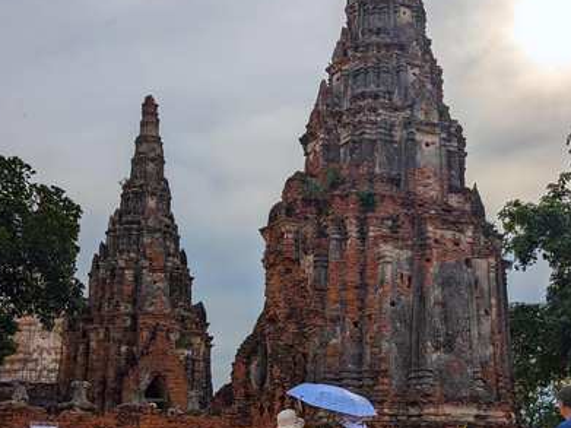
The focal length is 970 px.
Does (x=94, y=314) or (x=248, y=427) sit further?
(x=94, y=314)

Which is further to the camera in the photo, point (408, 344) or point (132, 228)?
point (132, 228)

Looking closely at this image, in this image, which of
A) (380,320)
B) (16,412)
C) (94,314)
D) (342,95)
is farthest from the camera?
(94,314)

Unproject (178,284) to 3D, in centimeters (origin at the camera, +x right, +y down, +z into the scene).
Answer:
(-490, 325, 4523)

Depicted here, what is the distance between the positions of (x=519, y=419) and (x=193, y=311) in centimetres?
2373

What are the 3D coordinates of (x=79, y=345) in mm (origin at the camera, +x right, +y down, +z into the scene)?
(-8924, 5740, 42930)

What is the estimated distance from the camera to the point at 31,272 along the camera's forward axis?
2885 cm

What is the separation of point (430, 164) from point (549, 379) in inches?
317

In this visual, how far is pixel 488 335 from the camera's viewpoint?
2290 centimetres

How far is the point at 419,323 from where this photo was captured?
2220 cm

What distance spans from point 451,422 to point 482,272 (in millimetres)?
4060

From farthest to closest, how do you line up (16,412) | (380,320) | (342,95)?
(342,95) → (380,320) → (16,412)

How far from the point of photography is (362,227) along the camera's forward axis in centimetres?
2285

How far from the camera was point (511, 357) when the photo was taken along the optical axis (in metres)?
23.7

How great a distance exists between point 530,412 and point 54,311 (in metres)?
40.5

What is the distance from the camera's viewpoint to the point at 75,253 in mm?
29519

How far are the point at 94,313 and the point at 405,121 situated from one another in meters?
23.0

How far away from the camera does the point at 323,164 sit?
82.4ft

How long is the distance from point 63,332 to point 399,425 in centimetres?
2729

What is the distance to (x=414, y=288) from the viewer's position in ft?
74.2

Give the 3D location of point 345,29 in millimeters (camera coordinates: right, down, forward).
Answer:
(1685, -5145, 27096)

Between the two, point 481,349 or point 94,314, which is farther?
point 94,314

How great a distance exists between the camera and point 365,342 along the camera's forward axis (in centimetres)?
2204
